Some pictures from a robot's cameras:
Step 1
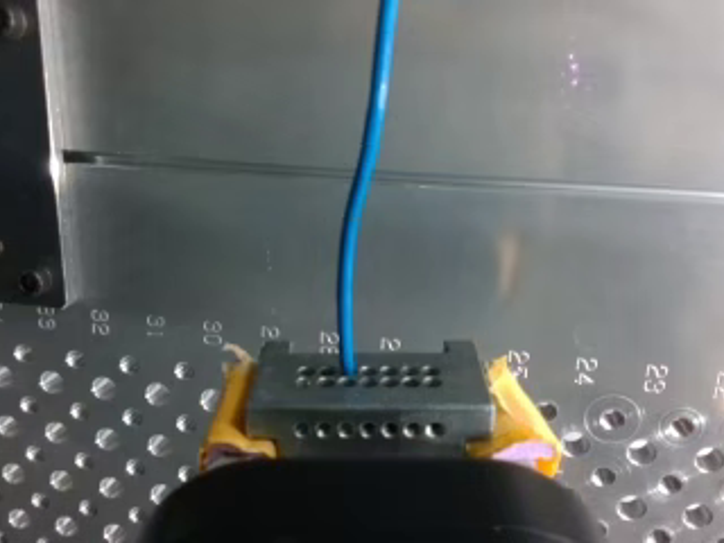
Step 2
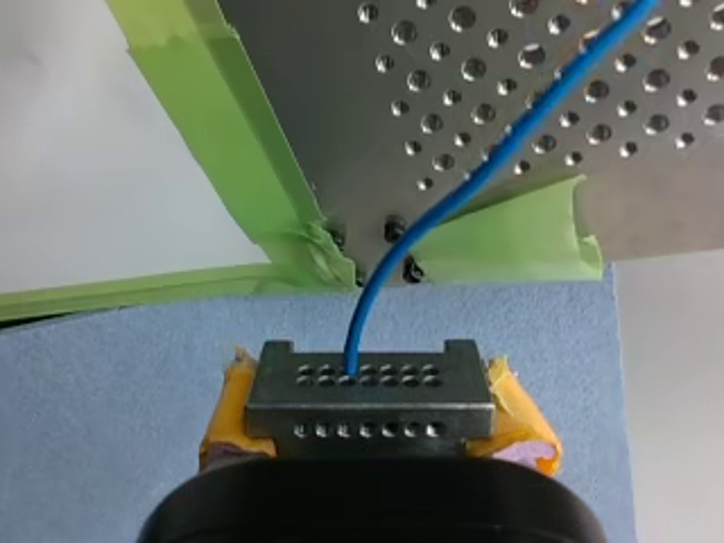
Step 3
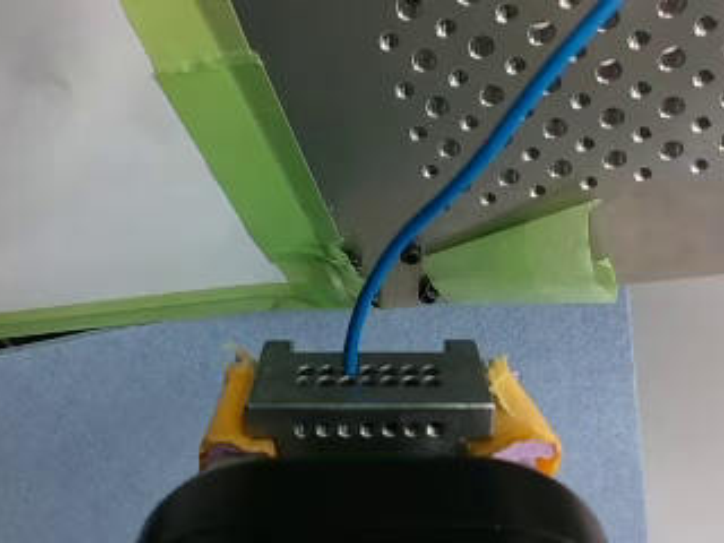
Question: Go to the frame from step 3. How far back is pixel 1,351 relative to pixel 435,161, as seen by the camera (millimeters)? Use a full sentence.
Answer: The difference in camera distance, pixel 1,351 minus pixel 435,161, is 163 mm.

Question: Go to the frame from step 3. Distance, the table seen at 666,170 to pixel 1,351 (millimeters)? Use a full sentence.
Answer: A straight line from the table seen at 666,170 to pixel 1,351 would be 403 mm long.

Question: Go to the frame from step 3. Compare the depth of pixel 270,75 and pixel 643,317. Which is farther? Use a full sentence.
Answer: Checking pixel 270,75 against pixel 643,317, the farther from the camera turns out to be pixel 643,317.

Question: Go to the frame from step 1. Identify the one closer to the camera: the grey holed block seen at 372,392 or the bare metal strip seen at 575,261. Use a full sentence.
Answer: Between the grey holed block seen at 372,392 and the bare metal strip seen at 575,261, the one more in the foreground is the grey holed block.

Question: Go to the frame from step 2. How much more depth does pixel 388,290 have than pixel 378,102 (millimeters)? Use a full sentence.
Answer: Pixel 388,290 sits deeper in the scene than pixel 378,102, by 116 mm.

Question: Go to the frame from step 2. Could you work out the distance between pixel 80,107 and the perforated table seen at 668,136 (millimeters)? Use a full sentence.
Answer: Measured point to point, pixel 80,107 and the perforated table seen at 668,136 are 233 mm apart.

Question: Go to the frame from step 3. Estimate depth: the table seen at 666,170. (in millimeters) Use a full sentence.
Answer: The distance between the lens and the table seen at 666,170 is 269 mm.

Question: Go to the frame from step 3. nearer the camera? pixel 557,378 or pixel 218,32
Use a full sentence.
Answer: For pixel 557,378 versus pixel 218,32, closer to the camera is pixel 218,32.

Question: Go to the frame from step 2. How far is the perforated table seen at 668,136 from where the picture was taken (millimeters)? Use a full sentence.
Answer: Along the camera's viewing axis, the perforated table seen at 668,136 is 261 mm out.

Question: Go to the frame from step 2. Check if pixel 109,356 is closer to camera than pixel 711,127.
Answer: No.

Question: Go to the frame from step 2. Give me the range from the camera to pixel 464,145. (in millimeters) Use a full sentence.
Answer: From where the picture was taken, pixel 464,145 is about 274 mm away.

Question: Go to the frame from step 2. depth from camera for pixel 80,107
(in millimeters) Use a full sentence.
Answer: The distance between the lens and pixel 80,107 is 283 mm.

